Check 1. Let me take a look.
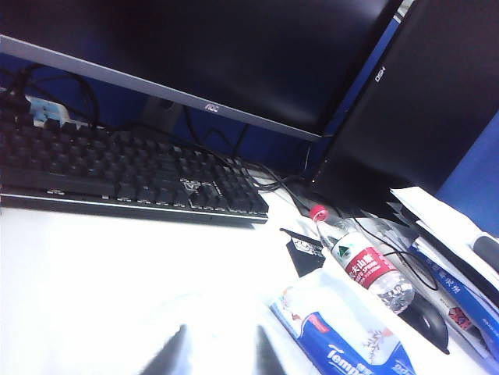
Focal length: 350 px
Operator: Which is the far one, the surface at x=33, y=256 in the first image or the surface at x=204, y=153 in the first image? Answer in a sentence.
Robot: The surface at x=204, y=153 in the first image is further away.
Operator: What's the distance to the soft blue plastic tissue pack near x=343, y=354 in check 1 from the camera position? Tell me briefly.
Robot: 0.34 m, roughly.
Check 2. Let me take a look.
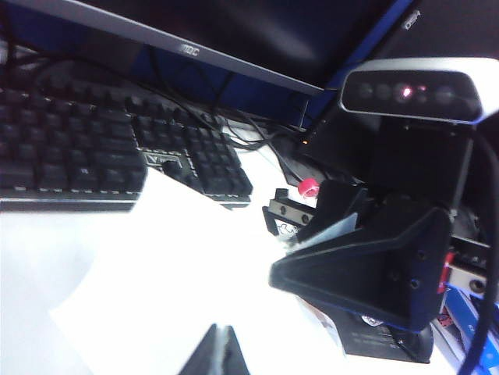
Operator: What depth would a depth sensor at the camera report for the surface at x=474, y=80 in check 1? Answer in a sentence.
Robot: That's 0.71 m.
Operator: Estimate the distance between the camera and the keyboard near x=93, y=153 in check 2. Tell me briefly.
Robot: Somewhere near 0.32 m.
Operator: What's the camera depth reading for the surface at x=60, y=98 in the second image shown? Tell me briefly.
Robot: 0.33 m, roughly.
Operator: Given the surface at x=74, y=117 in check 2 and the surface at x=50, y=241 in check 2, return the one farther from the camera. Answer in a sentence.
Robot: The surface at x=74, y=117 in check 2 sits farther back.
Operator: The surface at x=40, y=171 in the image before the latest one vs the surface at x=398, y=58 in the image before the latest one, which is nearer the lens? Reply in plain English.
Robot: The surface at x=40, y=171 in the image before the latest one.
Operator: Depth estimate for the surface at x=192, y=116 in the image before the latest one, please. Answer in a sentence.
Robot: Its depth is about 0.67 m.
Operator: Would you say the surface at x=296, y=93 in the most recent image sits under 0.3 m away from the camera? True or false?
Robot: false
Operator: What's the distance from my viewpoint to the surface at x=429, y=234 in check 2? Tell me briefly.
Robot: 0.17 m.
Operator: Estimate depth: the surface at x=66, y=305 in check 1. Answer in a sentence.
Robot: It's 0.29 m away.
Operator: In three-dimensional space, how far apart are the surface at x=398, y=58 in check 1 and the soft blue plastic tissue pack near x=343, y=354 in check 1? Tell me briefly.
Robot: 0.53 m or so.
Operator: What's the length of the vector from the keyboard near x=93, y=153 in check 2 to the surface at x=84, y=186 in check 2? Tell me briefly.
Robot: Roughly 0.04 m in a straight line.
